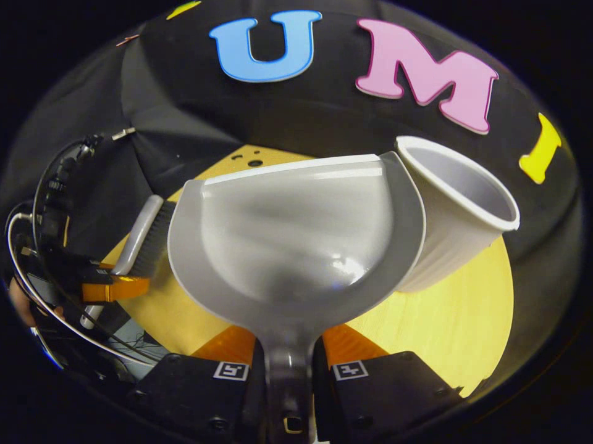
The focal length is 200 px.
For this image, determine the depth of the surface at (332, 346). 8.5 cm
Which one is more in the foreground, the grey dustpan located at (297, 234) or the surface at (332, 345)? the surface at (332, 345)
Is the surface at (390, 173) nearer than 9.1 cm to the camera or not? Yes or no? no
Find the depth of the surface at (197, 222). 16.9 cm
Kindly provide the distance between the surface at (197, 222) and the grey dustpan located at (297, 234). 9.3 cm
